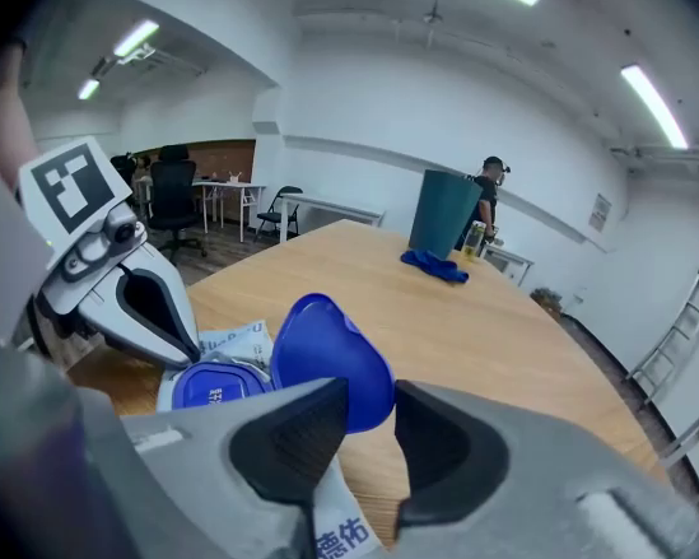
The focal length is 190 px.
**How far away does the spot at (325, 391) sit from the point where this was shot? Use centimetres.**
The spot at (325, 391) appears at a camera distance of 8.7 centimetres.

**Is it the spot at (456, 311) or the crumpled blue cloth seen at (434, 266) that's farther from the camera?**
Between the spot at (456, 311) and the crumpled blue cloth seen at (434, 266), the object deeper in the scene is the crumpled blue cloth seen at (434, 266).

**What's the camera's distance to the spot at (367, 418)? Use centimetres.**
The spot at (367, 418) has a depth from the camera of 10.3 centimetres.

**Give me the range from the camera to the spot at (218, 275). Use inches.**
The spot at (218, 275) lies at roughly 11.3 inches from the camera.

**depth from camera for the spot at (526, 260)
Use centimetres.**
Measured from the camera, the spot at (526, 260) is 178.3 centimetres away.

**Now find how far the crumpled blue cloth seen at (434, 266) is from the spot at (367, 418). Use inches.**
Measured in 3D, the distance from the spot at (367, 418) to the crumpled blue cloth seen at (434, 266) is 17.6 inches.

